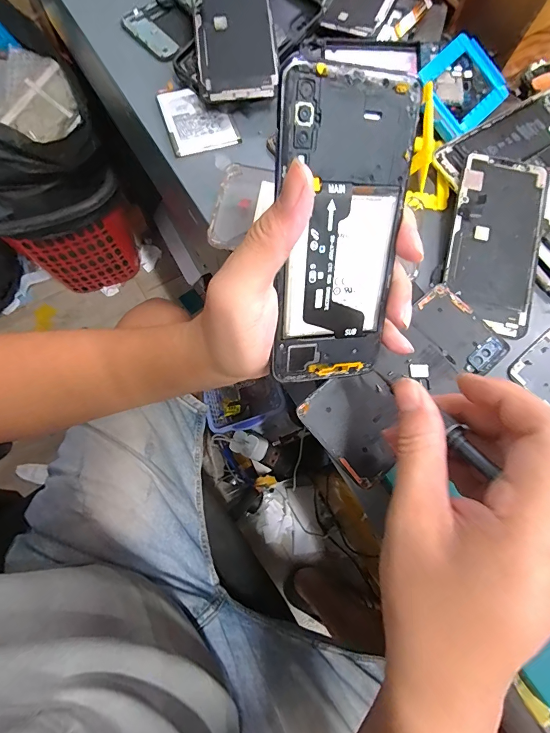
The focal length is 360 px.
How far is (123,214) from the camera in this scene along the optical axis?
0.990 m

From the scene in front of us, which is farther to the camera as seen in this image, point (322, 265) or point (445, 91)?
point (445, 91)

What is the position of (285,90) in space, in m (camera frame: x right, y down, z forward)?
(0.005, -0.125, 0.164)

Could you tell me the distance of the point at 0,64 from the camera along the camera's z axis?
1.998ft

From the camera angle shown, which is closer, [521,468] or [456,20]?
[521,468]

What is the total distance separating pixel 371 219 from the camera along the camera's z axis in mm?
200

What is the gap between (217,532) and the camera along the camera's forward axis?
0.546 meters

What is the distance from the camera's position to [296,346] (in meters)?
0.221

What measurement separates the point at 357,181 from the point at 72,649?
34.2 cm

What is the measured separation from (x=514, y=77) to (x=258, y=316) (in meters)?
0.402

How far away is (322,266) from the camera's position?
0.202 m

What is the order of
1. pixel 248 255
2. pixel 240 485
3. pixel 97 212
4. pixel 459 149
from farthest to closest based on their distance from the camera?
pixel 240 485 > pixel 97 212 > pixel 459 149 > pixel 248 255

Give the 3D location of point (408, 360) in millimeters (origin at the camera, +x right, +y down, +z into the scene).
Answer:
(99, -4, 269)

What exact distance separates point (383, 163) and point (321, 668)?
1.746 ft

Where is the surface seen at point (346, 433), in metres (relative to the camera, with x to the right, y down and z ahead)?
(0.050, 0.047, 0.253)

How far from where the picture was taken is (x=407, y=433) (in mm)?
185

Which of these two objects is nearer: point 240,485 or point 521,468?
point 521,468

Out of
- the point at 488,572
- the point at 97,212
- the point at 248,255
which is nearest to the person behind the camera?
the point at 488,572

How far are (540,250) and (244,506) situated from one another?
776 mm

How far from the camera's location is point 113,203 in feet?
2.579

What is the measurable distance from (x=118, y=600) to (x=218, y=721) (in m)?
0.145

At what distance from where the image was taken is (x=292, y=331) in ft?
0.703

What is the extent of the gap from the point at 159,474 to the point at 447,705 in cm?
37.9
